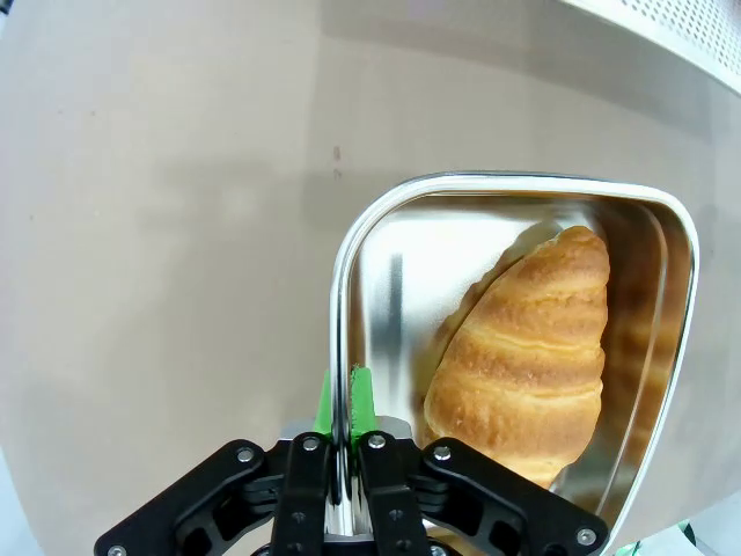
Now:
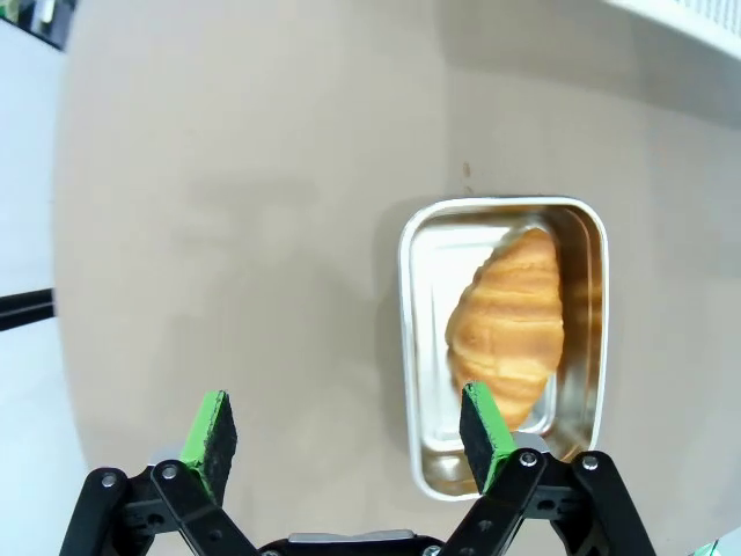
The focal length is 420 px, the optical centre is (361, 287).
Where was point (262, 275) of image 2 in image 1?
[138, 258]
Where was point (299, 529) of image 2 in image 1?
hidden
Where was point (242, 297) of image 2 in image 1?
[121, 278]
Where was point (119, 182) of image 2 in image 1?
[28, 168]
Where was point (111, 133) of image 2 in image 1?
[25, 123]
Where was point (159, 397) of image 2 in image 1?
[53, 368]
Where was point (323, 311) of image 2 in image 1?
[191, 294]
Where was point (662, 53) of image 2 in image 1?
[568, 54]
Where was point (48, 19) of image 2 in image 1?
out of view
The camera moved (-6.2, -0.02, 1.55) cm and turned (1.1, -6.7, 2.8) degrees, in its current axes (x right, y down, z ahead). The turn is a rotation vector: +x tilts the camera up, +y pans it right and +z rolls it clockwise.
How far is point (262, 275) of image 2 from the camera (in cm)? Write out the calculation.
Match in image 1: (138, 258)
Lens distortion: too large to triangulate
Estimated depth ≈ 27.8 cm
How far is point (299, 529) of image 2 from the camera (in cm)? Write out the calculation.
Match in image 1: hidden, so can't triangulate
Estimated depth ≈ 30.6 cm
